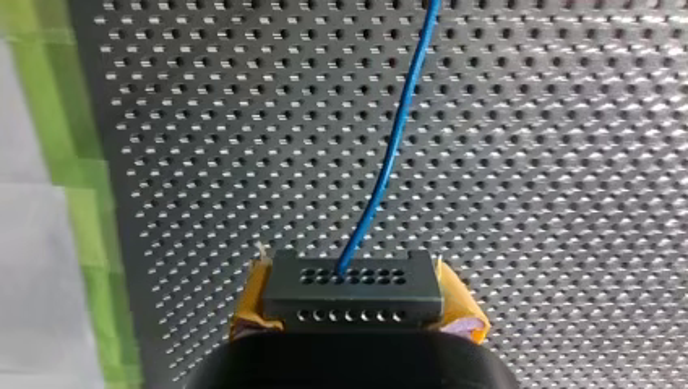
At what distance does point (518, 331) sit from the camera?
19.21 inches

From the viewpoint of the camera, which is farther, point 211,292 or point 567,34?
point 211,292

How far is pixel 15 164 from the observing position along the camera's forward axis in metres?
0.410

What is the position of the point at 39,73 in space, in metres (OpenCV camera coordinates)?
(-0.233, -0.102, 0.372)

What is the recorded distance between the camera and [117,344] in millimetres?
503

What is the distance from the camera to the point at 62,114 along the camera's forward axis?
387mm

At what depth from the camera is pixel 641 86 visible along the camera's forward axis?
36.6 cm

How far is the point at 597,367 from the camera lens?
50.4 centimetres

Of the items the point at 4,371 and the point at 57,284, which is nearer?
the point at 57,284

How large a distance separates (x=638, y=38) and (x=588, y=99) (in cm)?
5.2

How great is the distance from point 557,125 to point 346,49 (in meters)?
0.176

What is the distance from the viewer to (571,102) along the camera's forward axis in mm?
373

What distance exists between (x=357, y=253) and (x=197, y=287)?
0.159 metres

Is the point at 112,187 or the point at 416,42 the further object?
the point at 112,187

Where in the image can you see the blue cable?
[396,135]

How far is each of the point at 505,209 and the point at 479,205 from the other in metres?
0.022

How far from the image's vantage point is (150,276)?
1.513 ft

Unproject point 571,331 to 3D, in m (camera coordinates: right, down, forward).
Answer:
(0.221, 0.121, 0.481)
